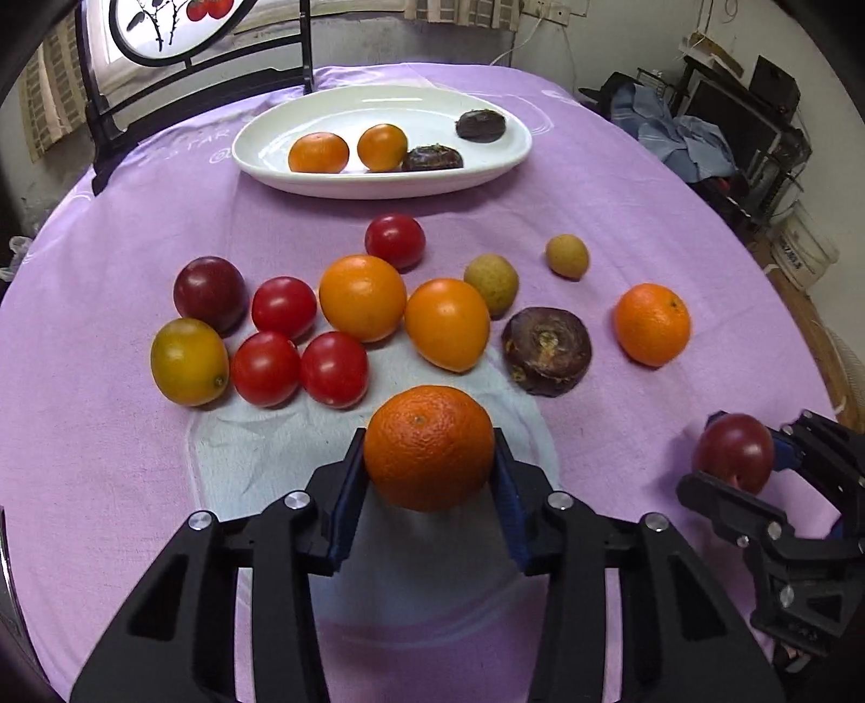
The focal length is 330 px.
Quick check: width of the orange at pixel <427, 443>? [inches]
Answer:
1.6 inches
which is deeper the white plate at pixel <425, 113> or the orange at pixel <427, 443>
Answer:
the white plate
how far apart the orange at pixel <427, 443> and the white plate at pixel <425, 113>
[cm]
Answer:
34.5 centimeters
